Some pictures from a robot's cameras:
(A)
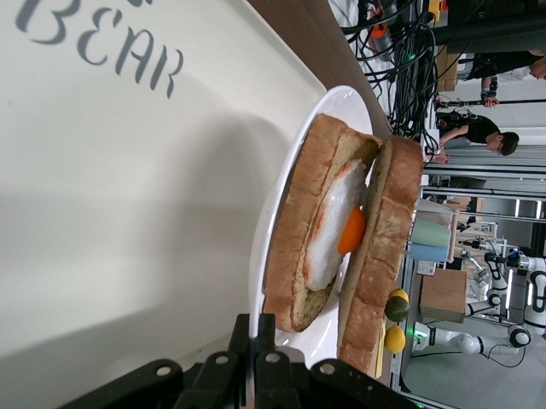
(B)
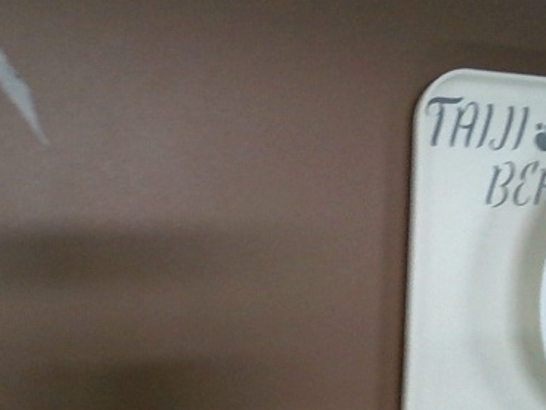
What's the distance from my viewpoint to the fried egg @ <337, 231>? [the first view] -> 198 millimetres
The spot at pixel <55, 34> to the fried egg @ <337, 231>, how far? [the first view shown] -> 165 millimetres
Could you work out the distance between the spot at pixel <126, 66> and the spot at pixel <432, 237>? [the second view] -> 214 millimetres
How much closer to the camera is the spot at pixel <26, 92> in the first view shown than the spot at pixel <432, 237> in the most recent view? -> 249 millimetres
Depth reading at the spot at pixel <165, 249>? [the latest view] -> 319 millimetres
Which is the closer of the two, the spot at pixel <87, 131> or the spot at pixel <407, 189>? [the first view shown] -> the spot at pixel <87, 131>
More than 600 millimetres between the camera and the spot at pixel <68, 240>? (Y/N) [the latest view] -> N
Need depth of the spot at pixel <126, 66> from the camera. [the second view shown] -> 311 millimetres
